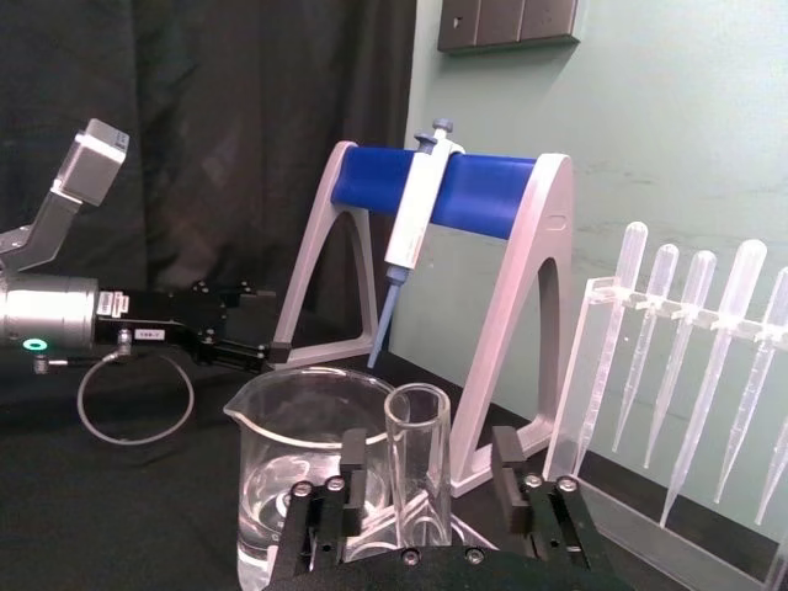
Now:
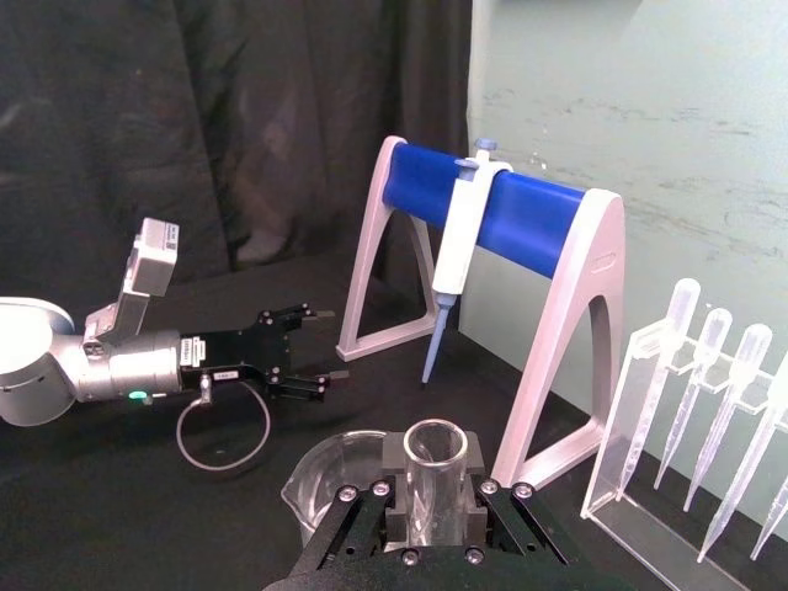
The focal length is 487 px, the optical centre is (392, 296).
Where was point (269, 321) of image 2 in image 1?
[204, 290]
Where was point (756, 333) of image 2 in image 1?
[703, 256]
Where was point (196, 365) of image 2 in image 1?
[116, 316]
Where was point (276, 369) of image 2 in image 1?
[210, 331]
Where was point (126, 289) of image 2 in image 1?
[55, 190]
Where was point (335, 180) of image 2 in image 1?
[271, 213]
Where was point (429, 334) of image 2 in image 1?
[365, 352]
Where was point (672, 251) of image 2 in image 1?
hidden
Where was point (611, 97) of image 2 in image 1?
[533, 154]
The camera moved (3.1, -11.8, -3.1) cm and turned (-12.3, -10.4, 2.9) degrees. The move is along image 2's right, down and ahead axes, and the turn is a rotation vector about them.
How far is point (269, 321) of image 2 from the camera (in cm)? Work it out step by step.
In image 1: (204, 290)
Lens distortion: small
With the camera's turn undone = (204, 290) rotated by (12.3, 10.4, -2.9) degrees = (294, 194)
Shift in y = 194 - 321 = -127 px
Pixels from centre = 194 - 296 = -102 px
Depth = (focal length × move down - pixels from centre × move ahead) / shift = (487 × (-11.8) - (-102) × (-3.1)) / (-127) = (-5746.6 - 316.2) / (-127) = -6062.8 / (-127) = 47.7 cm
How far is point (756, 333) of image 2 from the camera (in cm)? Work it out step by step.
In image 1: (703, 256)
Lens distortion: small
With the camera's turn undone = (703, 256) rotated by (12.3, 10.4, -2.9) degrees = (861, 110)
Shift in y = 110 - 333 = -223 px
Pixels from centre = 110 - 296 = -186 px
Depth = (focal length × move down - pixels from centre × move ahead) / shift = (487 × (-11.8) - (-186) × (-3.1)) / (-223) = (-5746.6 - 576.6) / (-223) = -6323.2 / (-223) = 28.4 cm
